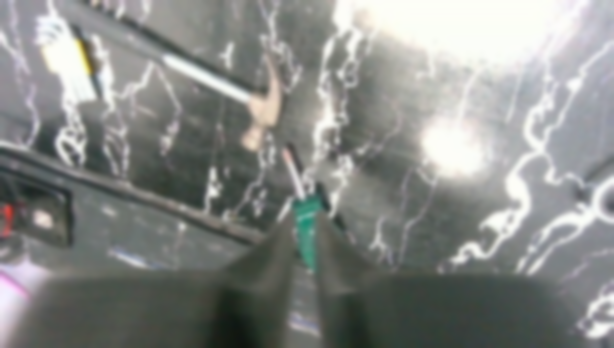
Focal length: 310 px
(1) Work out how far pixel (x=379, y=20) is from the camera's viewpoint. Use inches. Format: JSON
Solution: {"result_in": 7.4}
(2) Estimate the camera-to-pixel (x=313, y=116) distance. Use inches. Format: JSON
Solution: {"result_in": 8.6}
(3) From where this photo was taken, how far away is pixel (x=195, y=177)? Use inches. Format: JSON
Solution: {"result_in": 10.2}
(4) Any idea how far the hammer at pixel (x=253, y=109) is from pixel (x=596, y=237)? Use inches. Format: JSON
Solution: {"result_in": 9.9}
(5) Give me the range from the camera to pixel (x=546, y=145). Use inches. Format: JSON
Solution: {"result_in": 7.8}
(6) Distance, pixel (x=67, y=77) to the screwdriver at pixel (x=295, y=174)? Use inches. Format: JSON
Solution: {"result_in": 7.5}
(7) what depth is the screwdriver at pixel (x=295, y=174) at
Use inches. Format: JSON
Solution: {"result_in": 9.3}
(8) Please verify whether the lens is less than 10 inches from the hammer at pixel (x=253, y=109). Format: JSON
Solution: {"result": true}
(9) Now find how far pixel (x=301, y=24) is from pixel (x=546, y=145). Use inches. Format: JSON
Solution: {"result_in": 6.8}
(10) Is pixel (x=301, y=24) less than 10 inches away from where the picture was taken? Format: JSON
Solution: {"result": true}
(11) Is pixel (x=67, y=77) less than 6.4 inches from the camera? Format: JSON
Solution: {"result": false}
